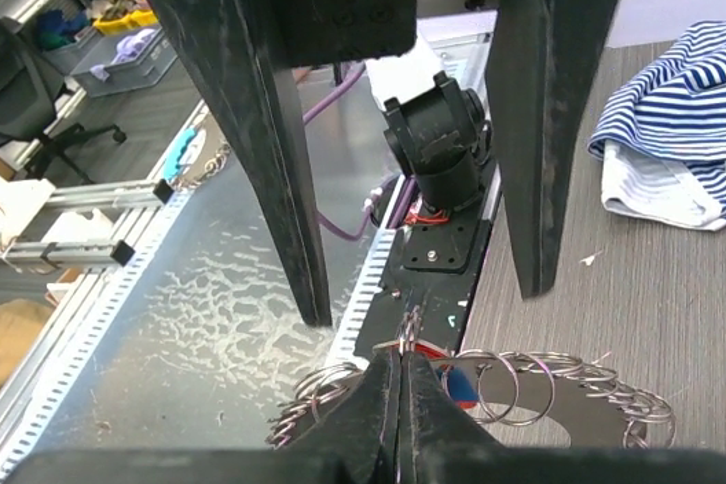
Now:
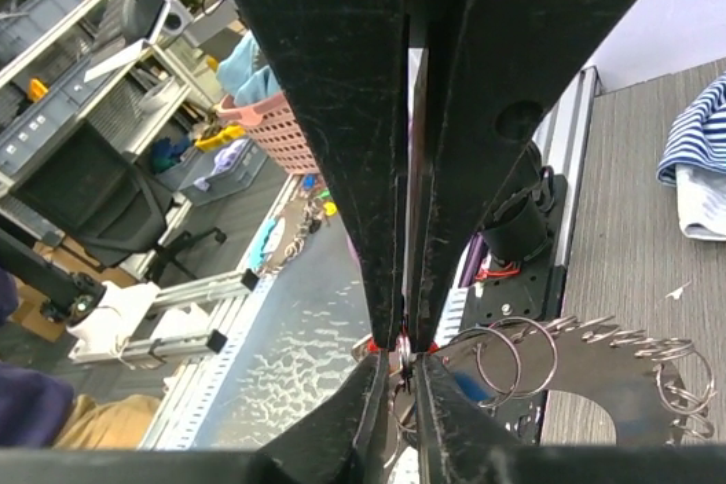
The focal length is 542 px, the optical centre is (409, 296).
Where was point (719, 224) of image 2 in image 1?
[635, 202]
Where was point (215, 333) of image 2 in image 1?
[121, 244]
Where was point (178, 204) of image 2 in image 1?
[69, 91]
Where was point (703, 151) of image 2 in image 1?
[631, 131]
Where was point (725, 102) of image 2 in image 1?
[656, 87]
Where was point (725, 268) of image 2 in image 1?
[633, 243]
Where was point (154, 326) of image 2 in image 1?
[47, 228]
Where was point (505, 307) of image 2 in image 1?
[431, 253]
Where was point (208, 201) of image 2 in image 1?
[106, 93]
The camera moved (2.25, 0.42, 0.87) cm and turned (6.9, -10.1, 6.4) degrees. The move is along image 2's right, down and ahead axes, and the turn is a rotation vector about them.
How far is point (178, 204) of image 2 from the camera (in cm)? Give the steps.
Same point in image 1: (69, 91)
Lens distortion: small
Without the rotation = (69, 91) rotated by (-6.9, 10.1, -6.4) degrees = (184, 206)
Parallax in x = 184 - 178 = 6 px, too small to triangulate
Depth by eye ≈ 376.3 cm
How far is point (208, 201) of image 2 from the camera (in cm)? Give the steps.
Same point in image 1: (106, 93)
Lens distortion: small
Without the rotation = (106, 93) rotated by (-6.9, 10.1, -6.4) degrees = (214, 203)
Parallax in x = 214 - 208 = 6 px, too small to triangulate
Depth by eye ≈ 372.6 cm
